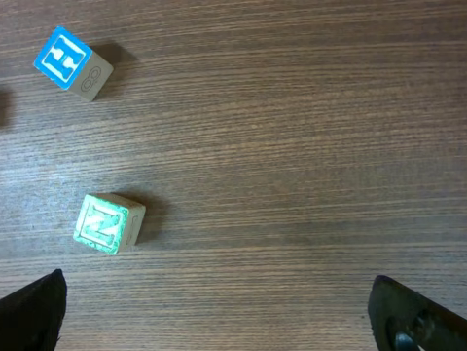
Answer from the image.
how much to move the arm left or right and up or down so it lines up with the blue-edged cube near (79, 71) Slide 3.4 inches left and 1.9 inches up.
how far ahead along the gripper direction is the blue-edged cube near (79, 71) Approx. 5.0 inches.
